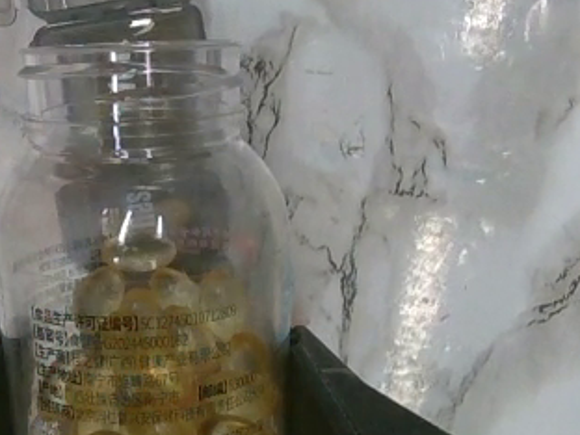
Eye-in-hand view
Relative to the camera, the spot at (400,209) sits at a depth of 19 centimeters.
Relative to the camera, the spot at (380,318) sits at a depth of 19 centimeters.
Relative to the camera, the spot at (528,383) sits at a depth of 19 centimeters.
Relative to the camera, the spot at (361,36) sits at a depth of 18 centimeters.
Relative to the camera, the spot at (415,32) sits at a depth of 18 centimeters.
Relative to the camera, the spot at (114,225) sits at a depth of 11 centimeters.
